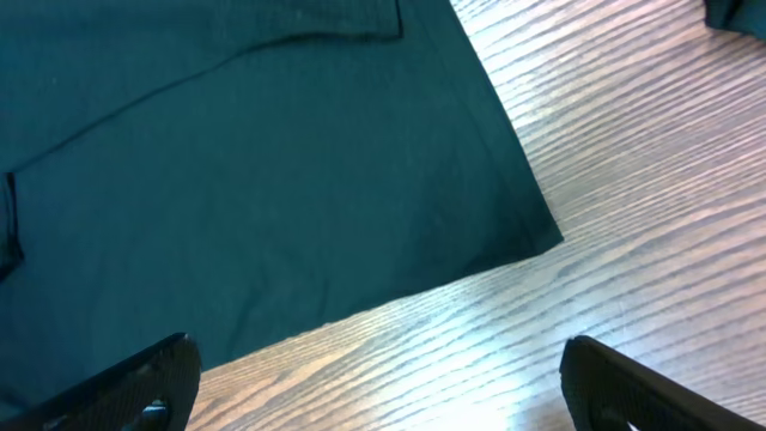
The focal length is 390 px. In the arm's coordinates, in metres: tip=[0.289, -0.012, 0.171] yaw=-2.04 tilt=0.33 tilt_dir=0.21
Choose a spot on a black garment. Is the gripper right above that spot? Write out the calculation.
Black garment: at (261, 155)
Spot straight below the gripper: (435, 220)
Error right in the picture ~ -0.132 m
Error up in the picture ~ 0.044 m
Picture right, in the arm's axes = (cos(yaw), sin(yaw)) = (cos(-2.04), sin(-2.04)) = (-0.452, -0.892)
Picture up, in the arm's axes = (-sin(yaw), cos(yaw)) = (0.892, -0.452)
Move = error right * picture right + error up * picture up = -0.132 * (-0.452, -0.892) + 0.044 * (0.892, -0.452) = (0.099, 0.098) m
New position = tip + move = (0.289, -0.012) + (0.099, 0.098) = (0.388, 0.086) m
Length of the move = sqrt(0.099**2 + 0.098**2) = 0.139 m
Lined up (within 0.02 m)? 0.139 >= 0.02, so no
